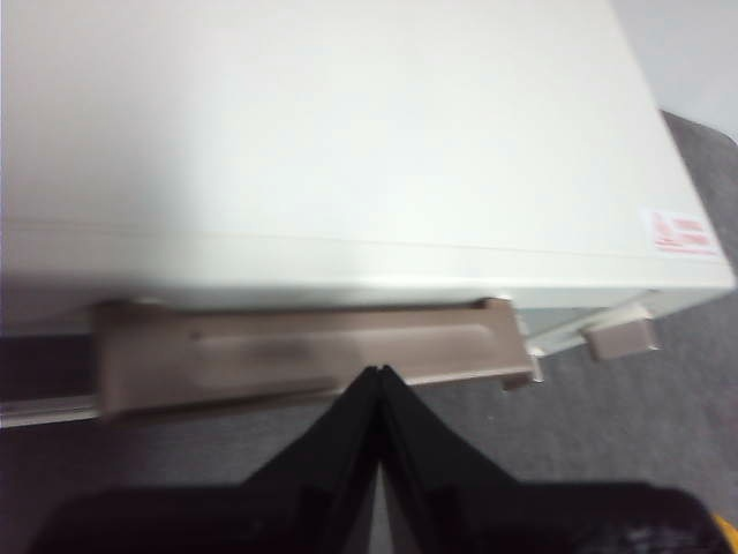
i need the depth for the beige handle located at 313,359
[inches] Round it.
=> It's roughly 5in from the lens.
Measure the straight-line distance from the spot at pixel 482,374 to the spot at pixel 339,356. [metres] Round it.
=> Estimated: 0.05m.
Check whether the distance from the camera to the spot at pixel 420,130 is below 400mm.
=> Yep.
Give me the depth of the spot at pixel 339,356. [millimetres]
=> 144mm or so.
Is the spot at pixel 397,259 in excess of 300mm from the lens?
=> Nope.
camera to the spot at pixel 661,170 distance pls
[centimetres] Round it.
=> Roughly 26cm.
